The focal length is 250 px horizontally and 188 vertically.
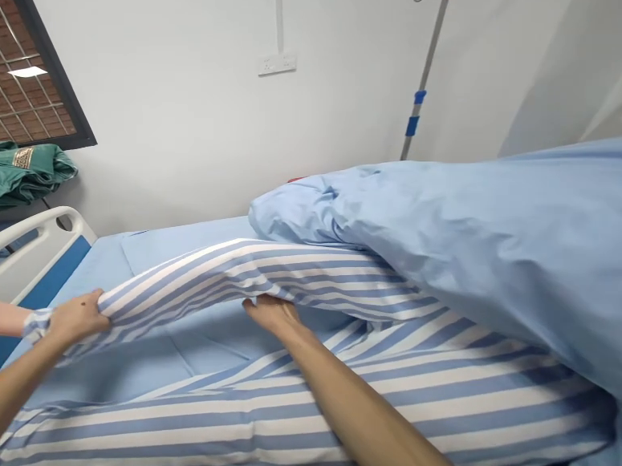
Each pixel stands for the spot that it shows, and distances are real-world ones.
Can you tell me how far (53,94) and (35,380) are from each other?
216.2 centimetres

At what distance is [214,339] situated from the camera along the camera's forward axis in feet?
1.682

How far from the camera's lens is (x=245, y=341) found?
520mm

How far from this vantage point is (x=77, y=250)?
0.659 meters

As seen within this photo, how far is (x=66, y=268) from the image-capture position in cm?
58.6

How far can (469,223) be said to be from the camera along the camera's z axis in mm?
427

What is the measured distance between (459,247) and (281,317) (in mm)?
262

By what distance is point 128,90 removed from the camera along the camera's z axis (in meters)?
0.882

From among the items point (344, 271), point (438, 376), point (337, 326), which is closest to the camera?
point (438, 376)

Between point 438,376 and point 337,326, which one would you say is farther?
point 337,326

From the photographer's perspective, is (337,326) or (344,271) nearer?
(344,271)

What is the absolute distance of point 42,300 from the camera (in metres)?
0.463

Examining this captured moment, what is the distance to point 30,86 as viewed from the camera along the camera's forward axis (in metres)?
1.181

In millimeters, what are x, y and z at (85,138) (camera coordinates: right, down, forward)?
(-1077, -649, 902)

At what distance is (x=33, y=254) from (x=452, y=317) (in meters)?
0.902

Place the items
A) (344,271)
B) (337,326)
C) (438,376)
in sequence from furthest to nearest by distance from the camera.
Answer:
1. (337,326)
2. (344,271)
3. (438,376)

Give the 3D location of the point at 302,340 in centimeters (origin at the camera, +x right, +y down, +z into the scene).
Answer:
(-1.7, 19.8, 39.6)

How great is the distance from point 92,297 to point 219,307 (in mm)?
312

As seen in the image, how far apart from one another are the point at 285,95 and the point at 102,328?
1.507 metres

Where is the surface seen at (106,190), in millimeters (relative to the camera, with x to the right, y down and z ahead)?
(-1243, -359, 1236)

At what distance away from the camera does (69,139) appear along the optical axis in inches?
34.68

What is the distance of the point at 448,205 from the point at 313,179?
347mm
